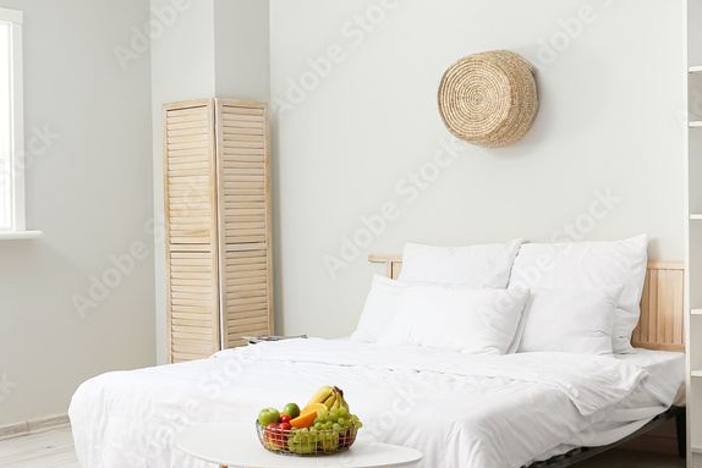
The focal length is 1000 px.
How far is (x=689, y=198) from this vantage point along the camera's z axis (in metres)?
4.36

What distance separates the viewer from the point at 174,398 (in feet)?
12.0

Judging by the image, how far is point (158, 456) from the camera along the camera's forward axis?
3.68m

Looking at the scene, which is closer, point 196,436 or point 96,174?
point 196,436

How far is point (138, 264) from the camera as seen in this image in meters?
5.82

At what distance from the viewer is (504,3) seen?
17.0 ft

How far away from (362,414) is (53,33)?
10.2 ft

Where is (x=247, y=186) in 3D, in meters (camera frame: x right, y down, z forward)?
(-0.60, -0.28, 5.75)

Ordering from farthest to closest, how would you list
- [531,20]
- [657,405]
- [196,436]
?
[531,20], [657,405], [196,436]

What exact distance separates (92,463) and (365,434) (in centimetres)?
127

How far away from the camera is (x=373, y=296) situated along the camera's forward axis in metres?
5.00

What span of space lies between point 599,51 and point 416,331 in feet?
5.31

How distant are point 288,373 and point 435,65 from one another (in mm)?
2175

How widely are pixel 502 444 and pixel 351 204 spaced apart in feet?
8.94

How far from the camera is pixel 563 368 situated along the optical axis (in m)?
3.93

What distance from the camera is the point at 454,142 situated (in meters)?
5.32

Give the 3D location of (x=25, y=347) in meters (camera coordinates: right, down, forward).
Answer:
(-1.73, 0.61, 5.16)

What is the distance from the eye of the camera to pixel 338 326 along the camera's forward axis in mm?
5780

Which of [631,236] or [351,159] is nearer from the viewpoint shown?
[631,236]

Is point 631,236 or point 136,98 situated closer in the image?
point 631,236

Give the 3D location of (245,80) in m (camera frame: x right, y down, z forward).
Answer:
(-0.62, -0.91, 5.85)

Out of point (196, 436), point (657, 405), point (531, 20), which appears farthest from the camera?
point (531, 20)

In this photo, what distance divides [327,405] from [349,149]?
2954 mm
